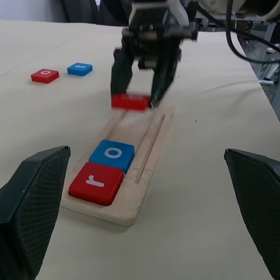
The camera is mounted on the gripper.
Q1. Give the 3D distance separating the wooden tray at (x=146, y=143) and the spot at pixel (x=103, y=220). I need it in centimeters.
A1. Estimated: 8.3 cm.

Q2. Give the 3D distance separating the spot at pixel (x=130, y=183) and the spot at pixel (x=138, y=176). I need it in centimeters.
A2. Estimated: 1.0 cm.

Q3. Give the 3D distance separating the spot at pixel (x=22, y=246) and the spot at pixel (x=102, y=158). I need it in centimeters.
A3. Estimated: 12.6 cm.

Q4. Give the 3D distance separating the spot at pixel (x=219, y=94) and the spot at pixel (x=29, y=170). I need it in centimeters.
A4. Estimated: 32.3 cm.

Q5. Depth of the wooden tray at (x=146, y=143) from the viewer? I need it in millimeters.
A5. Maybe 219 mm.

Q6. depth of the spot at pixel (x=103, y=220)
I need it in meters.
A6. Somewhere near 0.165 m.

